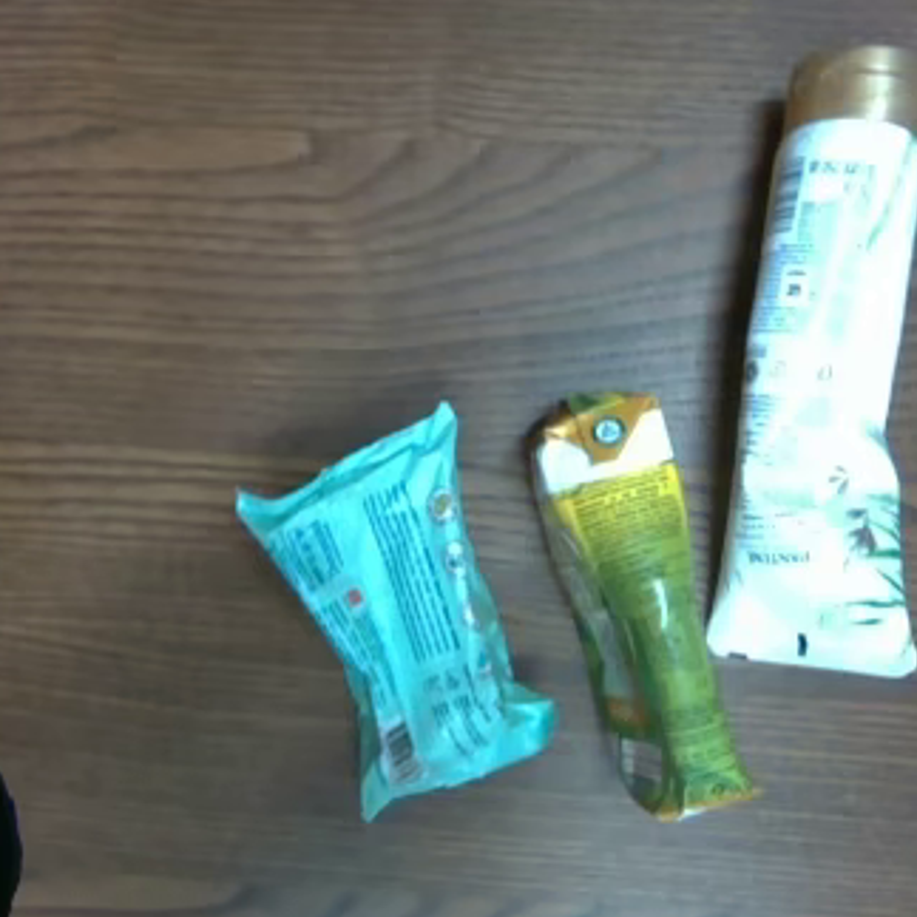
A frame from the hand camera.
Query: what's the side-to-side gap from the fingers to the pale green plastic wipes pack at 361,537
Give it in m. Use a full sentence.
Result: Centering the tool tip on the pale green plastic wipes pack at 361,537 calls for a sideways translation of 0.041 m left.
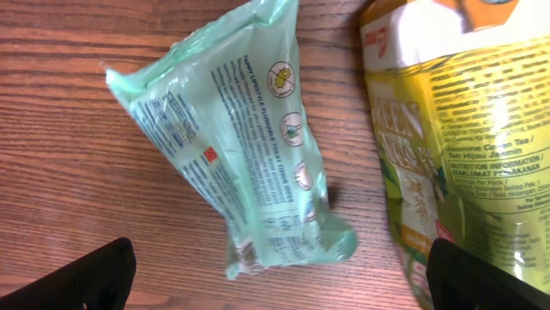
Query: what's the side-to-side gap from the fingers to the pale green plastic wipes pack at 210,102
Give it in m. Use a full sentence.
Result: Centering the tool tip on the pale green plastic wipes pack at 210,102 calls for a sideways translation of 0.025 m left.
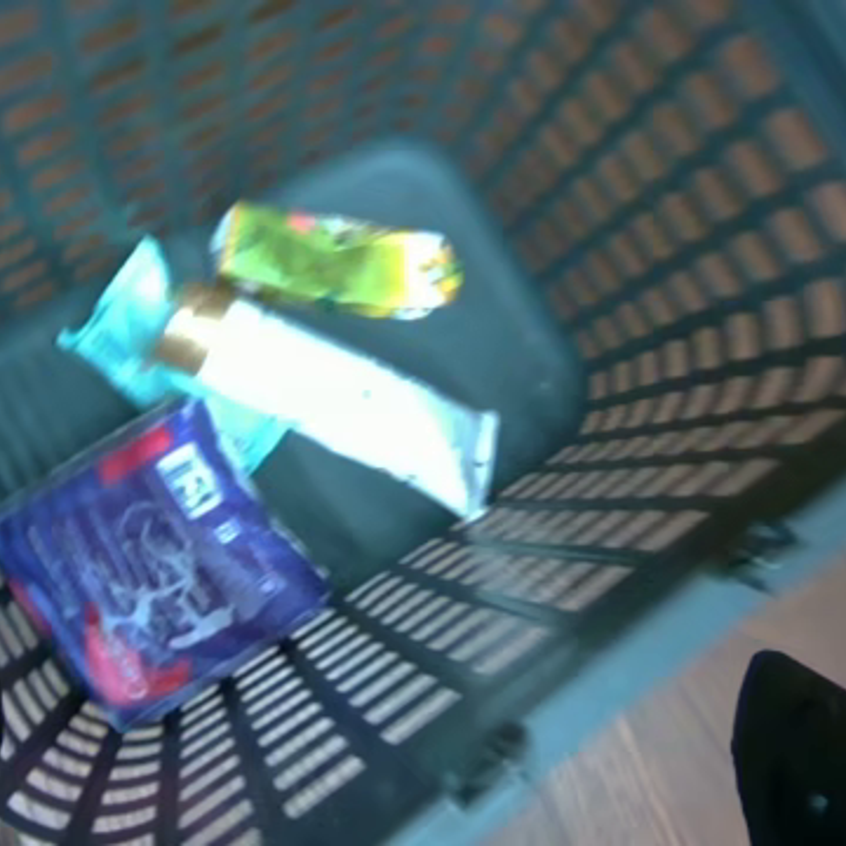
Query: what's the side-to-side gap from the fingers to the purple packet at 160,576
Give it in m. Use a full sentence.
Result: Centering the tool tip on the purple packet at 160,576 calls for a sideways translation of 0.092 m left.
